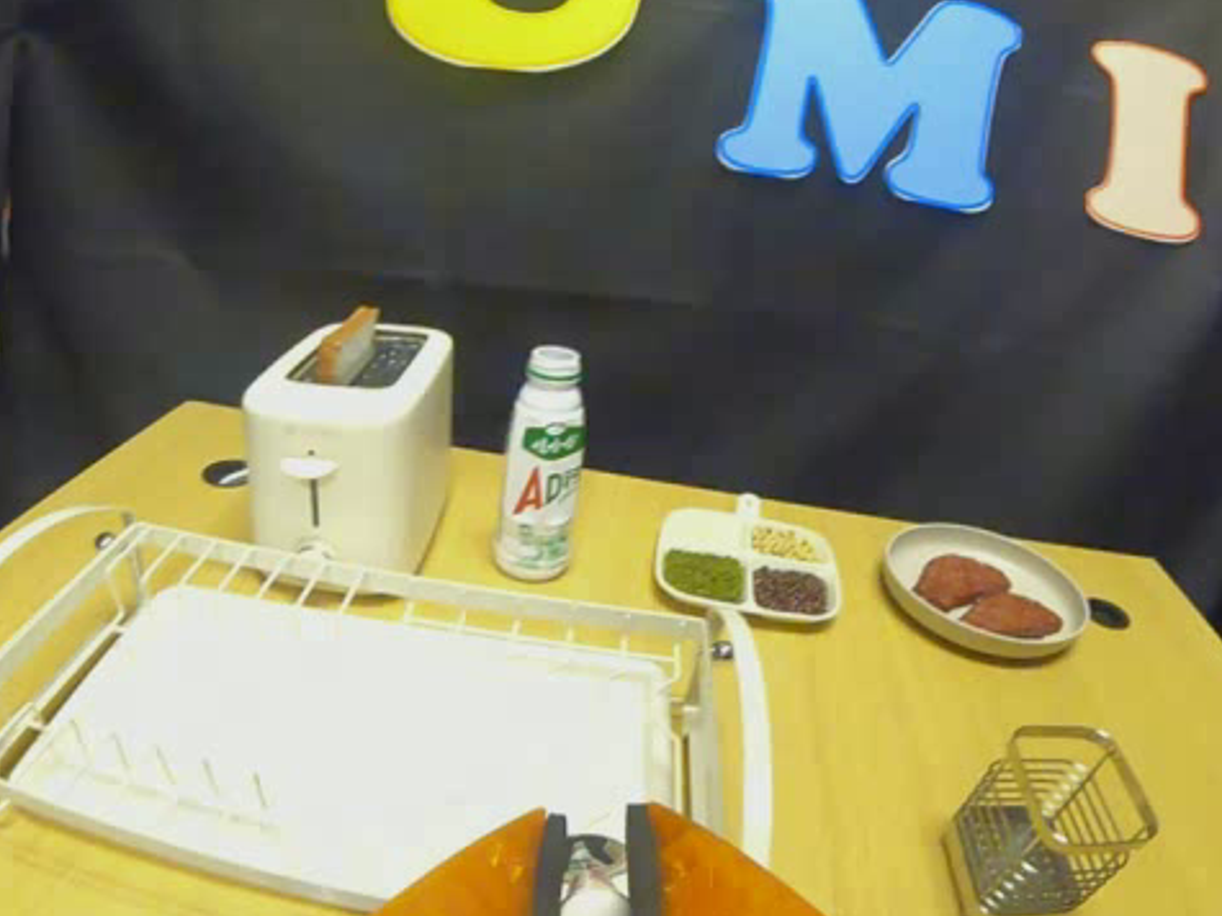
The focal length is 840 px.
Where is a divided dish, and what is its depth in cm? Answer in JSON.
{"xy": [749, 564], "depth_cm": 70.3}
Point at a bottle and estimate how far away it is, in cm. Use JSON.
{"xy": [541, 464], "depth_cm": 58.0}
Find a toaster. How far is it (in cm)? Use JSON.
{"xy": [346, 443], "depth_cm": 51.7}
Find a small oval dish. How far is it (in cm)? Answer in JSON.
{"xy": [986, 590], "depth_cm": 69.8}
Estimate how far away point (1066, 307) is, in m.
0.91
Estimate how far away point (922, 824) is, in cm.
44.7
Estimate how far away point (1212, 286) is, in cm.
88.2
